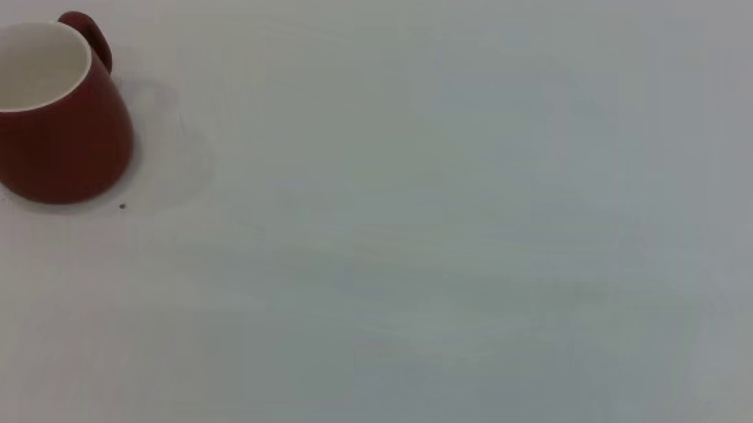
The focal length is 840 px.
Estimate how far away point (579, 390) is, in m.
0.508
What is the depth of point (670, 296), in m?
0.543
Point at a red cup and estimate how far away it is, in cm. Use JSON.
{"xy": [62, 138], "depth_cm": 50.7}
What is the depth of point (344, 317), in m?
0.528
